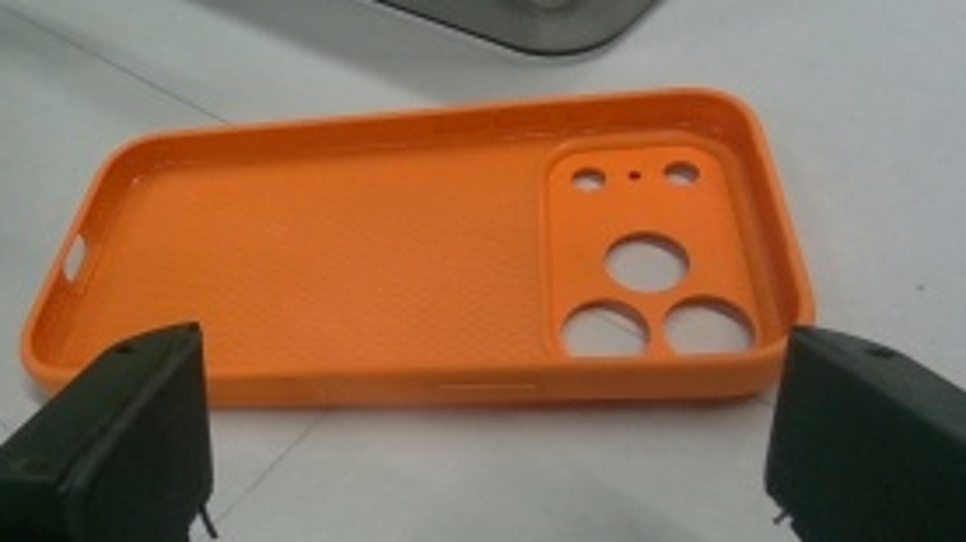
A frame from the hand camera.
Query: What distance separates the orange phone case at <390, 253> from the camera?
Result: 16.6 centimeters
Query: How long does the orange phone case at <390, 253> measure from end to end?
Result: 16.0 centimeters
